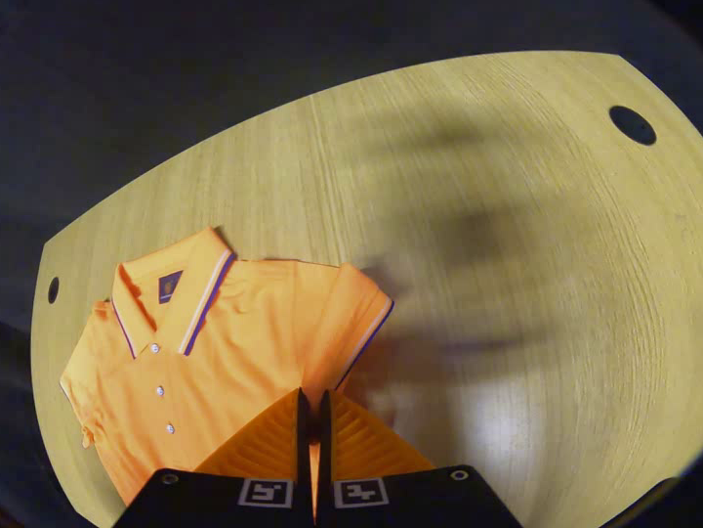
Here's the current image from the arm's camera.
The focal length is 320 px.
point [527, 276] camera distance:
18.2 centimetres
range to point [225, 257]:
24.5 centimetres
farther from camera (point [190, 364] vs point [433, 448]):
point [190, 364]
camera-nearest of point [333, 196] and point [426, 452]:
point [426, 452]
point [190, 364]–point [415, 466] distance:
21.6 centimetres
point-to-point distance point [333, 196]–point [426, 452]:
22.3 centimetres
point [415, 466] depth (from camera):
8.0 centimetres
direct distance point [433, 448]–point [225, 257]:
22.8 centimetres
